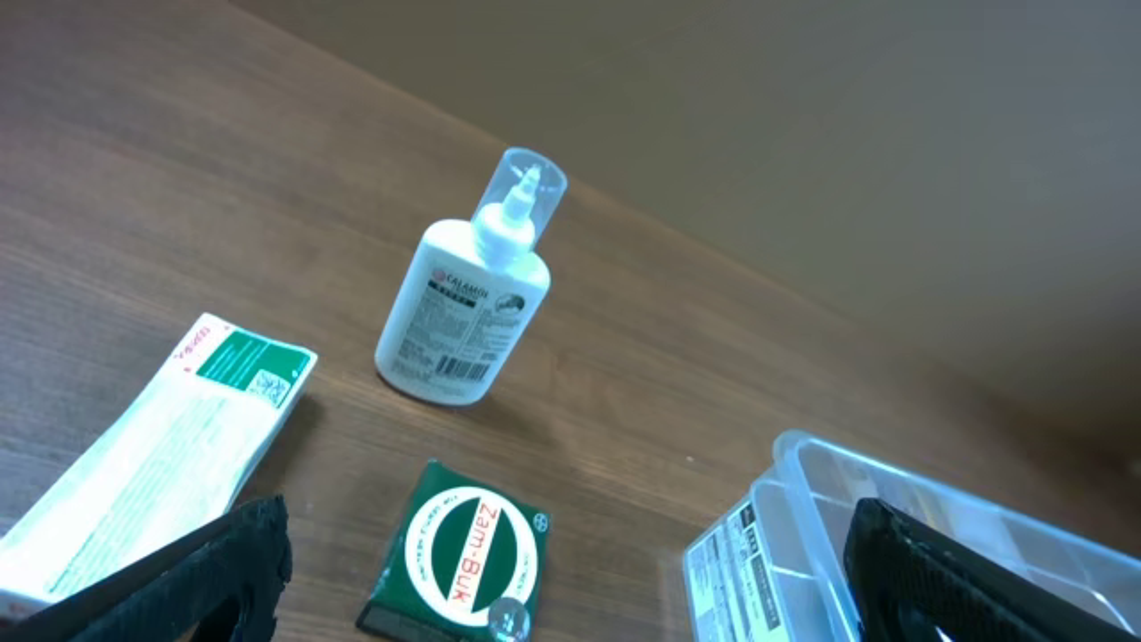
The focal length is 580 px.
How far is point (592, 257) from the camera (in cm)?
51.1
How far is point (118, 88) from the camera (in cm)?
36.6
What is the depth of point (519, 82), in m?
0.562
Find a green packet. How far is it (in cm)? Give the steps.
Pixel: (469, 543)
Edges: (393, 542), (533, 604)
Span in the image = √((533 − 393)² + (604 − 542)²) = 153 px
Real span ≈ 6.0 cm
Distance = focal length × real span / span in the image = 580 × 6.0 / 153 = 22.7 cm
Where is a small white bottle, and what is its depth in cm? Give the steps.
Pixel: (476, 282)
Edges: (418, 246), (537, 306)
Span in the image = √((537 − 418)² + (306 − 246)²) = 133 px
Real span ≈ 6.1 cm
Distance = focal length × real span / span in the image = 580 × 6.1 / 133 = 26.6 cm
